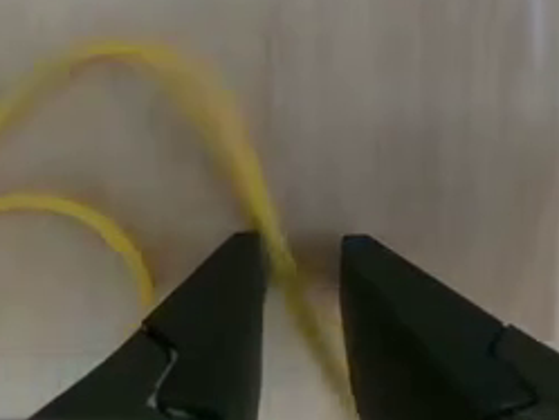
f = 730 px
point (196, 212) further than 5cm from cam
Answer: Yes
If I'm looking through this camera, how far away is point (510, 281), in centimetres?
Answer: 11.4cm
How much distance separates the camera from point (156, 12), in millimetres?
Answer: 103mm
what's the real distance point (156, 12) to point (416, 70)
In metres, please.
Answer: 0.039m
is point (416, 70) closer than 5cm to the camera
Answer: No
